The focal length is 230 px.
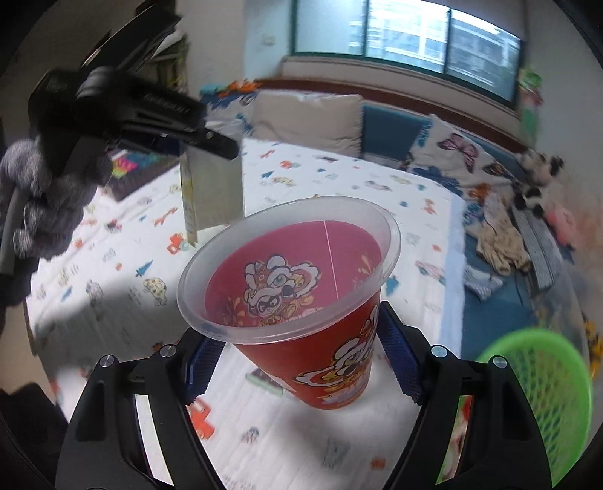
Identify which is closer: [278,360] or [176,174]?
[278,360]

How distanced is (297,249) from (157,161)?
49.6cm

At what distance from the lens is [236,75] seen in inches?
51.62

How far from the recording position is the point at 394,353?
8.9 centimetres

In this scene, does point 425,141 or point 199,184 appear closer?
point 199,184

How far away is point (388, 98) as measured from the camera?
1162mm

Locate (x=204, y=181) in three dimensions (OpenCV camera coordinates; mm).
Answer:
(-91, -57, 194)

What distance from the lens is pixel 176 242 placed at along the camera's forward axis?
0.291m

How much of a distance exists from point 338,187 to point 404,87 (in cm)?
159.0

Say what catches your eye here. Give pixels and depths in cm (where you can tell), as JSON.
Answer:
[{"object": "green basket", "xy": [543, 381]}, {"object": "red cup", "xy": [302, 287], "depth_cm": 12.7}]

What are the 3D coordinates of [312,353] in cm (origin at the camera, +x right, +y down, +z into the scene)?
(0.4, 4.1, 7.9)

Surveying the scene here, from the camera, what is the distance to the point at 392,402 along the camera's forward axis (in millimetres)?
155

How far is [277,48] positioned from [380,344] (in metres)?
2.176

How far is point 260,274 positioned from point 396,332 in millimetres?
77

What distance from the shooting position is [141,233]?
0.304 m

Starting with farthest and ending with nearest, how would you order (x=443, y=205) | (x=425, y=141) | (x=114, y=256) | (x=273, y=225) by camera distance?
(x=425, y=141) > (x=443, y=205) > (x=114, y=256) > (x=273, y=225)

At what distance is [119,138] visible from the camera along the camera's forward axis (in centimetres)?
14.4

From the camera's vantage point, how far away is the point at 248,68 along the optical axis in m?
1.302
